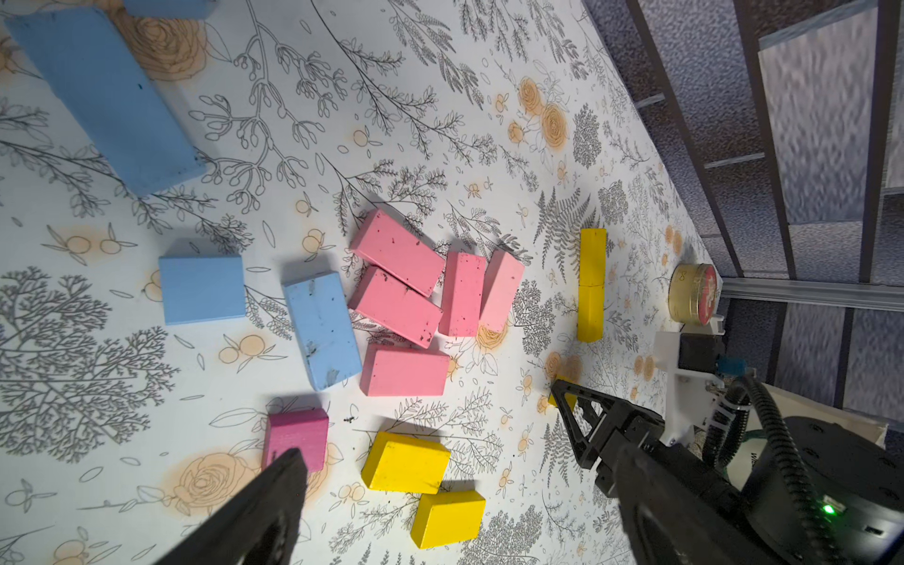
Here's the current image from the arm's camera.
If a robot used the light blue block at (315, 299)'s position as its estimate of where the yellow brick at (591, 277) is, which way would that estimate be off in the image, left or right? left
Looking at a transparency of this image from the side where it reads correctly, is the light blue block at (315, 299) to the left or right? left
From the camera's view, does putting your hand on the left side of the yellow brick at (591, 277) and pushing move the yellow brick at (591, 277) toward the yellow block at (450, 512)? no
